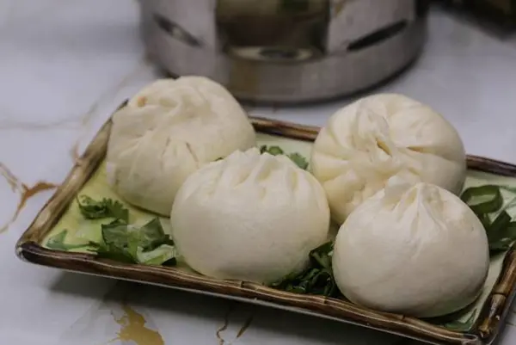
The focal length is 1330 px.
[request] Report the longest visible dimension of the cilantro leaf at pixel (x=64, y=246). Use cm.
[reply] around 2.8 cm
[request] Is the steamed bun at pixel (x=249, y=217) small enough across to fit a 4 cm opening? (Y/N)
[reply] N
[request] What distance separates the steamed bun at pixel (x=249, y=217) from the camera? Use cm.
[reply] around 69.1 cm
